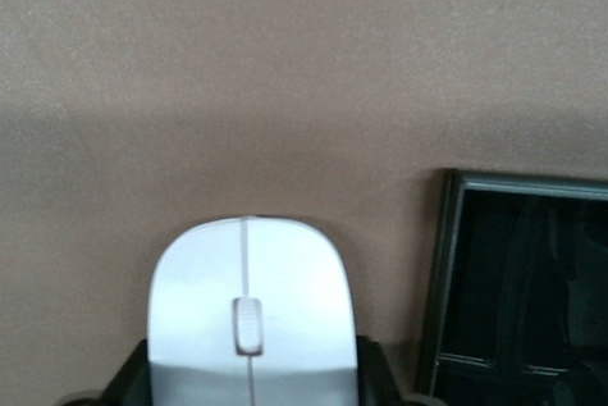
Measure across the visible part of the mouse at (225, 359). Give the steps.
True size ≈ 5.6 cm
Opposite edges: (149, 363), (356, 354)
Size in the image = √((356 - 149)² + (363 - 354)²) = 207 px
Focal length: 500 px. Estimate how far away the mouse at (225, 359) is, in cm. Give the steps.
Distance = focal length · true size / size in the image = 500 · 5.6 / 207 = 13.5 cm
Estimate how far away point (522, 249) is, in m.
0.131
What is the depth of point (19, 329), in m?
0.156
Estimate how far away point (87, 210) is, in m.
0.148
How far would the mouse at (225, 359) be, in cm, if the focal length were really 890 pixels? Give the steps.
Distance = focal length · true size / size in the image = 890 · 5.6 / 207 = 24.1 cm
